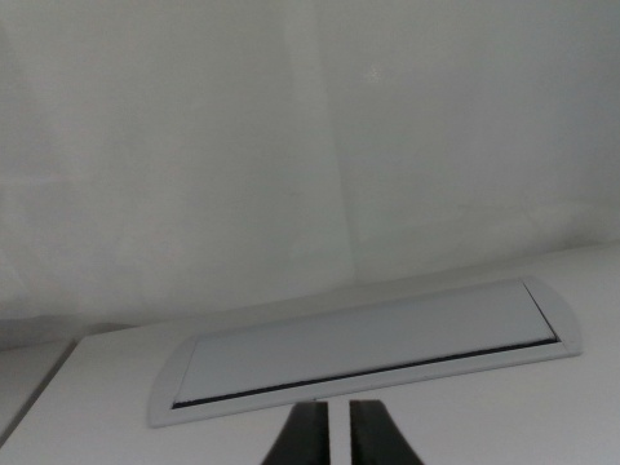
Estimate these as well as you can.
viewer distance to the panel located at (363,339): 485 mm
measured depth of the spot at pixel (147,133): 522 mm
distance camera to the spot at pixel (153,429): 448 mm
